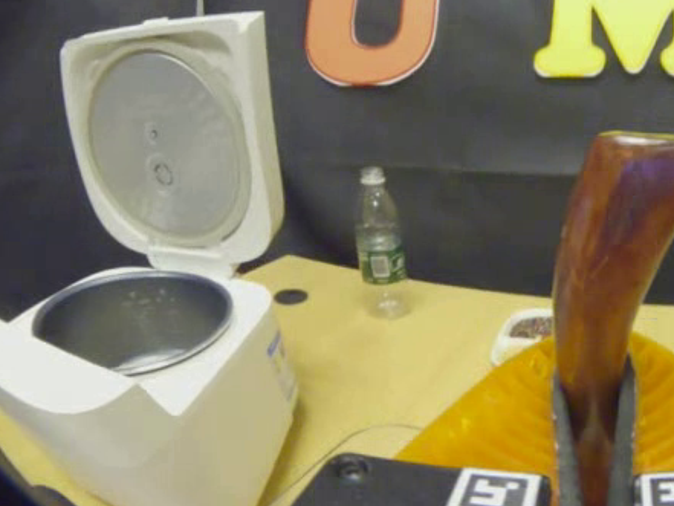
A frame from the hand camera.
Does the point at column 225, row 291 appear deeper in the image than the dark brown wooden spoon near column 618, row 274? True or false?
true

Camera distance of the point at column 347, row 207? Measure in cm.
That's 95.7 cm.

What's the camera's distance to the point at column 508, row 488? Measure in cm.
7.3 cm or so.

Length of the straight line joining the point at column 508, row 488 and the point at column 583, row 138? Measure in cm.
About 75.7 cm, straight-line.

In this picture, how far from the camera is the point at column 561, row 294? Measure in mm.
Approximately 98 mm.

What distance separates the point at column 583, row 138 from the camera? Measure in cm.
It's about 68.4 cm away.

